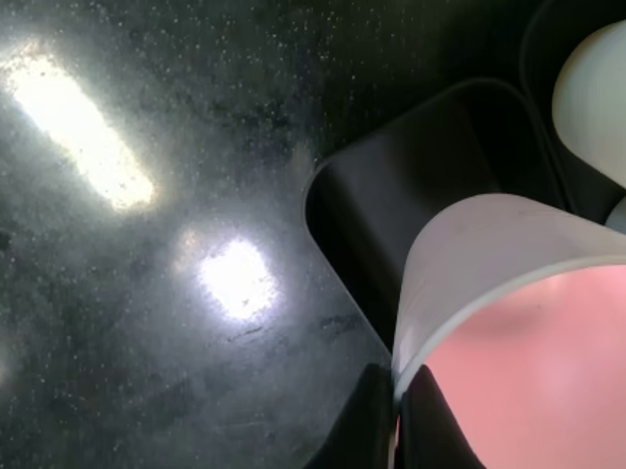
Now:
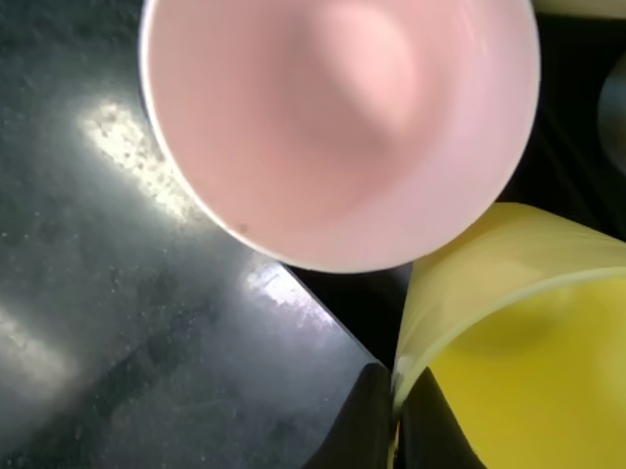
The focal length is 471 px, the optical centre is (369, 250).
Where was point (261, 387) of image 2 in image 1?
[296, 413]
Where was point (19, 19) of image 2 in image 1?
[158, 86]
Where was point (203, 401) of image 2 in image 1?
[242, 423]
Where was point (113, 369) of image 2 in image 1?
[166, 392]
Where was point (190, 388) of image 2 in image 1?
[233, 411]
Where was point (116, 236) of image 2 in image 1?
[200, 279]
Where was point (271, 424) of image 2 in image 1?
[297, 444]
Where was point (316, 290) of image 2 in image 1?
[361, 338]
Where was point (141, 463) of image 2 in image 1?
out of view
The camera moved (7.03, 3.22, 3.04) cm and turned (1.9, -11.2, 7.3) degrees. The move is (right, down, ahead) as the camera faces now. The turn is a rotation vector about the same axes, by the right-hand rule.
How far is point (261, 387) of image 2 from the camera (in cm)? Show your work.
Same point in image 1: (296, 413)
Lens distortion: small
Corrected for the turn = (296, 413) rotated by (-1.9, 11.2, -7.3) degrees = (410, 432)
Shift in x = 410 - 261 = 149 px
Pixels from centre = 410 - 369 = 41 px
Depth = (focal length × move right - pixels from centre × move ahead) / shift = (471 × 7.03 - 41 × 3.04) / 149 = (3311.13 - 124.64) / 149 = 3186.49 / 149 = 21.4 cm
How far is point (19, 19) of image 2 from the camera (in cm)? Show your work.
Same point in image 1: (158, 86)
Lens distortion: small
Corrected for the turn = (158, 86) rotated by (-1.9, 11.2, -7.3) degrees = (246, 134)
Shift in x = 246 - 19 = 227 px
Pixels from centre = 246 - 369 = -123 px
Depth = (focal length × move right - pixels from centre × move ahead) / shift = (471 × 7.03 - (-123) × 3.04) / 227 = (3311.13 - (-373.92)) / 227 = 3685.05 / 227 = 16.2 cm
